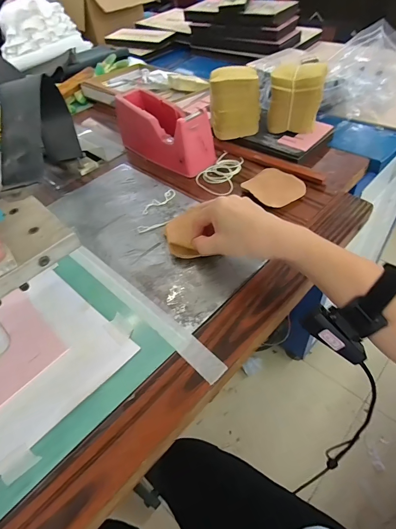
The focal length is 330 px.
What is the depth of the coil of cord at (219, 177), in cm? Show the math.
Edges: (226, 152), (209, 193)
Real span ≈ 7.5 cm
Span in the image = √((226 - 209)² + (193 - 152)²) = 44 px
Distance from the camera = focal length × real span / span in the image = 330 × 7.5 / 44 = 56.2 cm
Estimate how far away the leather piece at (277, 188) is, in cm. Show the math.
Edges: (240, 187), (306, 187)
Real span ≈ 10.2 cm
Span in the image = 306 - 240 = 66 px
Distance from the camera = focal length × real span / span in the image = 330 × 10.2 / 66 = 51.0 cm
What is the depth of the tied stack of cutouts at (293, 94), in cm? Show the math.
Edges: (296, 64), (296, 134)
Real span ≈ 11.5 cm
Span in the image = 134 - 64 = 70 px
Distance from the camera = focal length × real span / span in the image = 330 × 11.5 / 70 = 54.2 cm
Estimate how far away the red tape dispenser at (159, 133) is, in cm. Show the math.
Edges: (116, 113), (215, 151)
Real span ≈ 18.9 cm
Span in the image = √((215 - 116)² + (151 - 113)²) = 106 px
Distance from the camera = focal length × real span / span in the image = 330 × 18.9 / 106 = 58.8 cm
